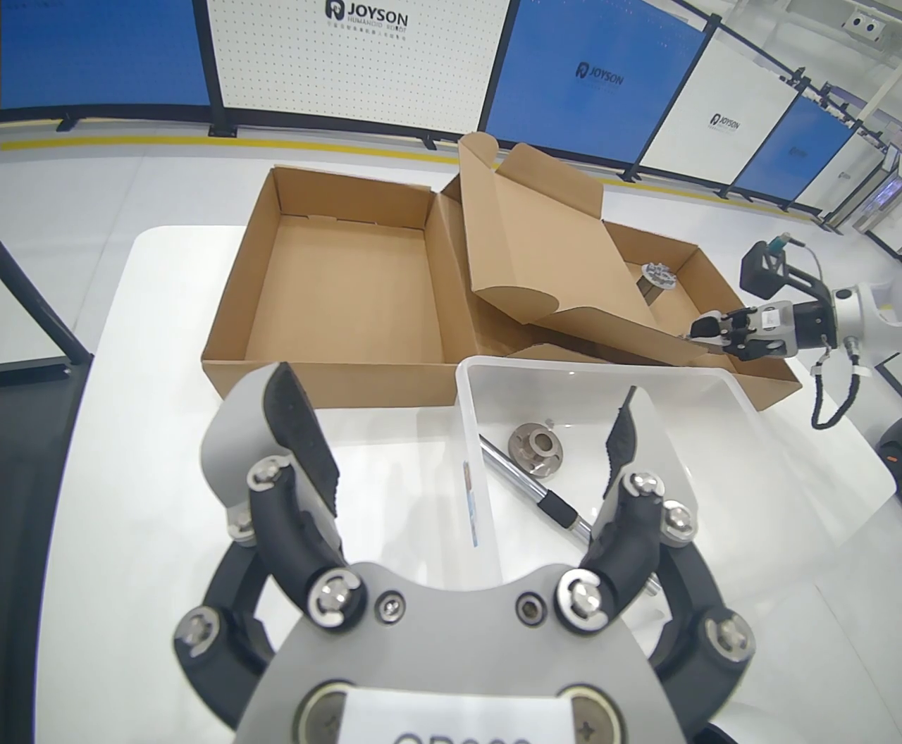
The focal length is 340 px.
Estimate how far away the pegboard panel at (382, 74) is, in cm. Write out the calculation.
Physical size ≈ 135.9 cm
Opposite edges: (217, 74), (490, 74)
Apparent size = 490 - 217 = 273 px
Distance = focal length × physical size / apparent size = 340 × 135.9 / 273 = 169.3 cm
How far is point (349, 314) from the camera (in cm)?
40.7
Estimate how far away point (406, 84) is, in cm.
169.8
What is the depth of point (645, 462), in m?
0.090
